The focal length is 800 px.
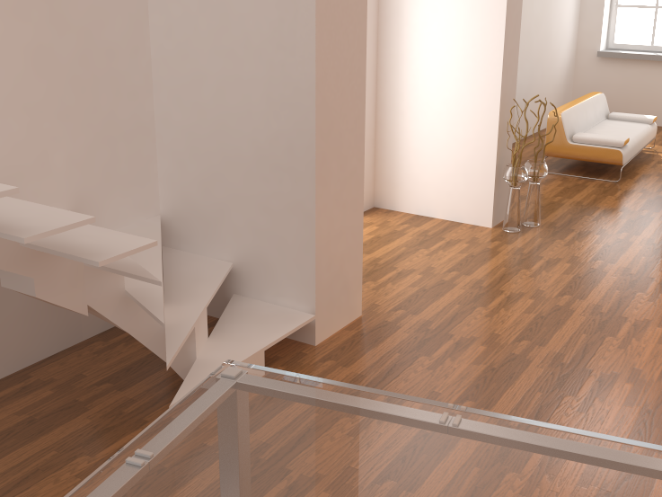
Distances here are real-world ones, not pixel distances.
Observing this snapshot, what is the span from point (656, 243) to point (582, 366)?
240cm

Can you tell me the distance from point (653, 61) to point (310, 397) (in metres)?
10.2

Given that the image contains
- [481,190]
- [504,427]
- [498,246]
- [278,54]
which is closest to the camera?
[504,427]

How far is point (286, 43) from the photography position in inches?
158

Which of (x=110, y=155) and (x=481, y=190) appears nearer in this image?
(x=110, y=155)

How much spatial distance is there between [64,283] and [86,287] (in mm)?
125

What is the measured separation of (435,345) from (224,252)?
4.33ft

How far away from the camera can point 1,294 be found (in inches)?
158

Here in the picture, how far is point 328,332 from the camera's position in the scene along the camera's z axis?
454cm

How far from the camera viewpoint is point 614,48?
11.5m

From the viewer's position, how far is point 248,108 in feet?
14.0

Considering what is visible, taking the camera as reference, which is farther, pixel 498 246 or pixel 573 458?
pixel 498 246

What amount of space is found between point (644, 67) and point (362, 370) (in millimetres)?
8708

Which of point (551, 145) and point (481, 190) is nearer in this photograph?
point (481, 190)

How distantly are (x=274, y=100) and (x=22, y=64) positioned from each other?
4.00ft

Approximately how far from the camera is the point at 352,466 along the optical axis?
2.09 metres

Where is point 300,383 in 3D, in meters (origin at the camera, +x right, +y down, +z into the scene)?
(-0.09, 0.42, 2.51)

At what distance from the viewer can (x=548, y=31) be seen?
33.7 feet

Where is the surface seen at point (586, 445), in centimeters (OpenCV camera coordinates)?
(70, 54, 217)

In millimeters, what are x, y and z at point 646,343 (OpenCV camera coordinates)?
(1792, 542, 4468)

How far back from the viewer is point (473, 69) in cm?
622

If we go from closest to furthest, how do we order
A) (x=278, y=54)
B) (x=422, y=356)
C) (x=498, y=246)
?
(x=278, y=54) → (x=422, y=356) → (x=498, y=246)

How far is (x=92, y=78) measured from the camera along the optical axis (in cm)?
422
